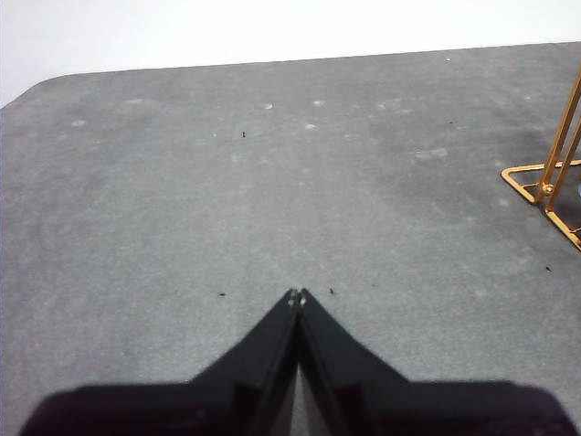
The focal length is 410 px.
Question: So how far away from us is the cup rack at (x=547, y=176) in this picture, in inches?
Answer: Its depth is about 13.1 inches.

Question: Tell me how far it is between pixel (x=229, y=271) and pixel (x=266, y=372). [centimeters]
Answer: It comes to 21.2 centimeters.

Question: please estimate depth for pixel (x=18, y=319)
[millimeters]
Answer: The depth is 266 millimeters.

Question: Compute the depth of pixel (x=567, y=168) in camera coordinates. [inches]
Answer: Pixel (x=567, y=168) sits about 12.0 inches away.

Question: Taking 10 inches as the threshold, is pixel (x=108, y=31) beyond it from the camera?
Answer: Yep

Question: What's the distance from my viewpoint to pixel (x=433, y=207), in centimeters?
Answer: 33.9 centimeters from the camera.

